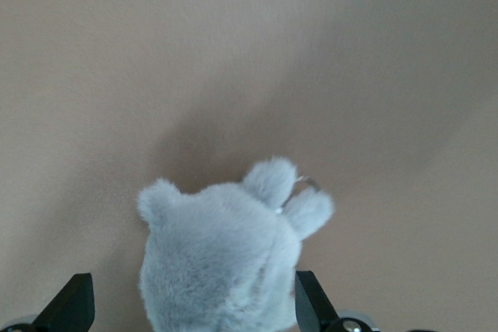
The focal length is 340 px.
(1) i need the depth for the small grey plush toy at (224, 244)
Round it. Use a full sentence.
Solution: The distance from the camera to the small grey plush toy at (224, 244) is 0.16 meters.
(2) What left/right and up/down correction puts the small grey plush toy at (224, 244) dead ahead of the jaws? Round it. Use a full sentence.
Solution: You point straight at the small grey plush toy at (224, 244) after moving 0.01 meters right and 0.02 meters up.
